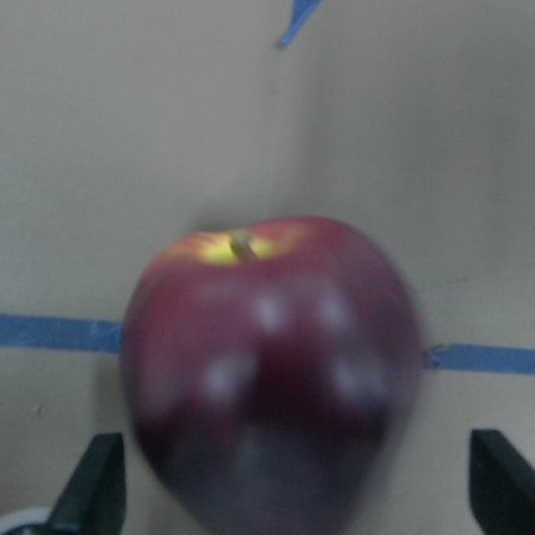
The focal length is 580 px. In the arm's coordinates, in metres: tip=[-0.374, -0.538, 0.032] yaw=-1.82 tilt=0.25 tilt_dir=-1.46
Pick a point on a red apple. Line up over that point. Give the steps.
Red apple: pixel (271, 353)
Going straight down, the gripper lands at: (293, 445)
Gap right in the picture ≈ -0.007 m
Gap up in the picture ≈ 0.028 m
Picture right, in the arm's axes = (cos(yaw), sin(yaw)) = (cos(-1.82), sin(-1.82)) = (-0.247, -0.969)
Picture up, in the arm's axes = (-sin(yaw), cos(yaw)) = (0.969, -0.247)
Move = gap right × picture right + gap up × picture up = -0.007 × (-0.247, -0.969) + 0.028 × (0.969, -0.247) = (0.029, 0.000) m
New position = tip + move = (-0.374, -0.538) + (0.029, 0.000) = (-0.345, -0.538) m
Length of the move = √(0.029² + 0.000²) = 0.029 m
Lined up to begin with (within 0.02 m)? 0.029 ≥ 0.02, so no
